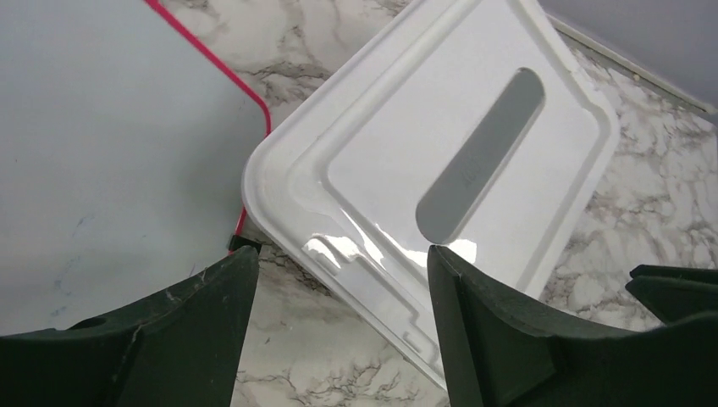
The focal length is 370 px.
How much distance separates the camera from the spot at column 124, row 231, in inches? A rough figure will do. 8 inches
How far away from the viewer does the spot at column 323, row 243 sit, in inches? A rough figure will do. 8 inches
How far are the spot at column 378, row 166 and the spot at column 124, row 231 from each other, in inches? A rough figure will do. 6 inches
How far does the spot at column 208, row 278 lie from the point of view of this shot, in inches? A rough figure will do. 4 inches
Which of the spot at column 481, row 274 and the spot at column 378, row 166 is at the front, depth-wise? the spot at column 481, row 274
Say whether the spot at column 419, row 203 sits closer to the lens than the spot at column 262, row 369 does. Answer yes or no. yes
